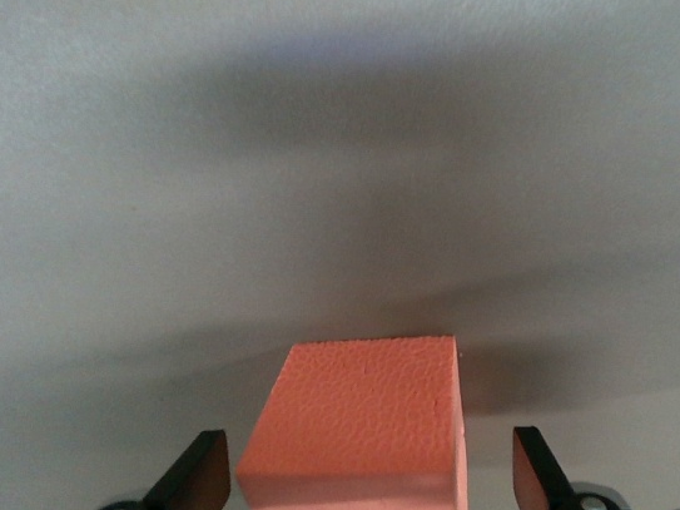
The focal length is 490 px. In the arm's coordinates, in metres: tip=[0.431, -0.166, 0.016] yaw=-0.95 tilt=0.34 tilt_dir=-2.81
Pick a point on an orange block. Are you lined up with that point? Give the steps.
Orange block: pixel (358, 442)
Going straight down, the gripper lands at: (372, 439)
Gap right in the image ≈ 0.000 m
Gap up in the image ≈ 0.021 m
Image right, in the arm's axes = (cos(yaw), sin(yaw)) = (cos(-0.95), sin(-0.95)) = (0.582, -0.813)
Image up, in the arm's axes = (-sin(yaw), cos(yaw)) = (0.813, 0.582)
Move = gap right × image right + gap up × image up = 0.000 × (0.582, -0.813) + 0.021 × (0.813, 0.582) = (0.017, 0.012) m
New position = tip + move = (0.431, -0.166) + (0.017, 0.012) = (0.448, -0.154) m
Length of the move = √(0.017² + 0.012²) = 0.021 m
Lined up (within 0.02 m)? 0.021 ≥ 0.02, so no
